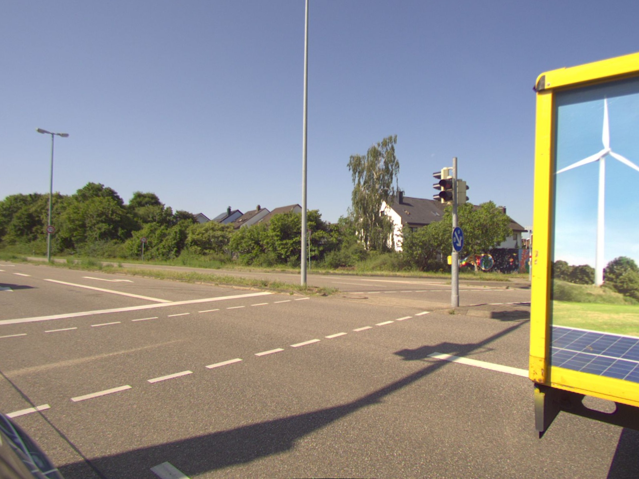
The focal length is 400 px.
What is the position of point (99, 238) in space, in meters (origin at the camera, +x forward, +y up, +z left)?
(60.27, 0.08, 32.53)

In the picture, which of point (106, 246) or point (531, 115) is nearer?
point (531, 115)

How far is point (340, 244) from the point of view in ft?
119

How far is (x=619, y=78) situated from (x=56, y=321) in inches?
360

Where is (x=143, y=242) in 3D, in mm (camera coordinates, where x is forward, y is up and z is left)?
(43150, -270, 18691)

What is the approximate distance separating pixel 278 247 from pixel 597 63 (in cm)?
3225

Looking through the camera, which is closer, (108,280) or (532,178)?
(532,178)

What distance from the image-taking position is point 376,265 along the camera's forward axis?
98.9ft

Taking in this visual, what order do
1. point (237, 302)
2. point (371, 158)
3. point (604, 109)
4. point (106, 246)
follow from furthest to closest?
point (106, 246) → point (371, 158) → point (237, 302) → point (604, 109)

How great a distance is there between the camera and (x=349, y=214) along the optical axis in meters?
42.9

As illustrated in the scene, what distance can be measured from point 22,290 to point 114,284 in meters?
2.89

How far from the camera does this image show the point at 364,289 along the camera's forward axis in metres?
14.6

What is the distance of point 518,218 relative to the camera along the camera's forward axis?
1988mm

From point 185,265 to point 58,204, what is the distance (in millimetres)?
56823

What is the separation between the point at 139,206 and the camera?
79.3 metres

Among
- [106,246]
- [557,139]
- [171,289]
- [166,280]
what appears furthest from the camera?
[106,246]

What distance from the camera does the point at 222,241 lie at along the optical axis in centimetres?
4385

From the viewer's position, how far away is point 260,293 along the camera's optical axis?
12.3 m

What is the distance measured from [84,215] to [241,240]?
121ft

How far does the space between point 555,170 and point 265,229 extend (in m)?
36.4

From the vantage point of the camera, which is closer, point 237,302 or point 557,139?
point 557,139

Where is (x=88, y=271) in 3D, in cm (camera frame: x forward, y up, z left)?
(2325, -180, 1315)

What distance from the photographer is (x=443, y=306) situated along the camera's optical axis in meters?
9.40
